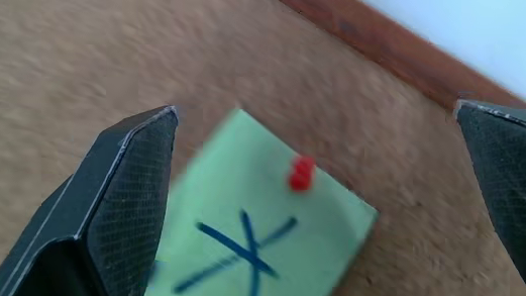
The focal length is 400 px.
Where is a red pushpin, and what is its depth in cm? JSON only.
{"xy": [300, 171], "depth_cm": 12.2}
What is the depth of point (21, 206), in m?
0.117
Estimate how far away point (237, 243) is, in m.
0.113
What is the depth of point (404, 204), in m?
0.119
